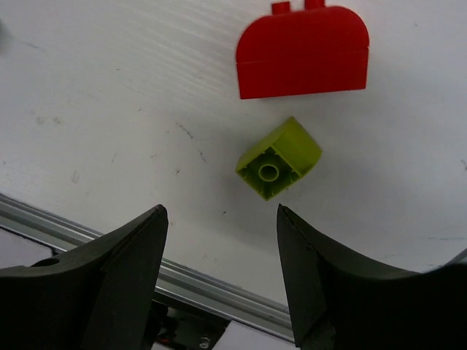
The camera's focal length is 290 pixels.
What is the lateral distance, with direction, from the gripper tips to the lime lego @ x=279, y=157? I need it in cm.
It's 3.6 centimetres to the right.
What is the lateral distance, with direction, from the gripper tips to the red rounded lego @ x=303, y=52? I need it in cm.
It's 3.9 centimetres to the right.
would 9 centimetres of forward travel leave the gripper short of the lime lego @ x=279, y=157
No.
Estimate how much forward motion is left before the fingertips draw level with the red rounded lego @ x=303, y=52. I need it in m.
About 0.051 metres along the axis.
